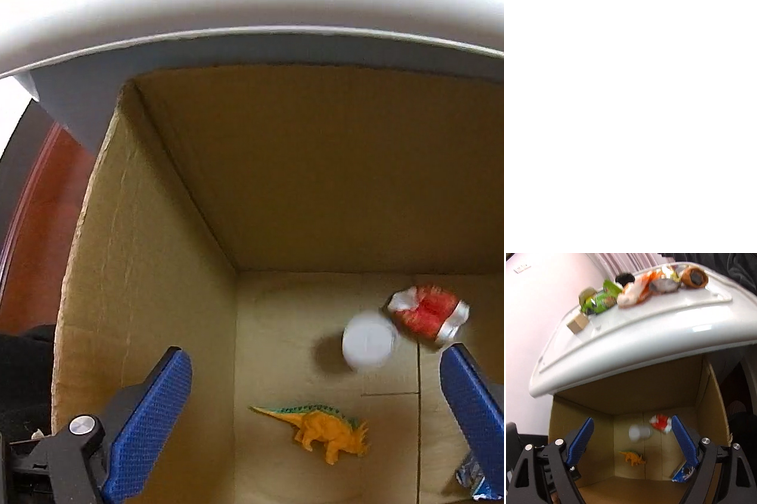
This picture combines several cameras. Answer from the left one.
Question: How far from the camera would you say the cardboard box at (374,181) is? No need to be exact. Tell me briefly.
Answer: Depth: 20cm.

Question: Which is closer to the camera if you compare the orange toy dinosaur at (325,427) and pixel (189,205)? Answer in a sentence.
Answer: The nearer one is pixel (189,205).

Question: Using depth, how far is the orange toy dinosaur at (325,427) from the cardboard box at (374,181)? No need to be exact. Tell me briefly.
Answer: About 24cm.

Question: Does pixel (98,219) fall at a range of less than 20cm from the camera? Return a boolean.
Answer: True

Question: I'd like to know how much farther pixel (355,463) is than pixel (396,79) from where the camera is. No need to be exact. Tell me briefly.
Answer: 19cm farther.

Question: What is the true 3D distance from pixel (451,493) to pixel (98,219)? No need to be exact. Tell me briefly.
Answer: Somewhere around 42cm.

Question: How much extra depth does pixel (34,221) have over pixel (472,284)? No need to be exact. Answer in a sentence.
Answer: It's 20cm farther away.

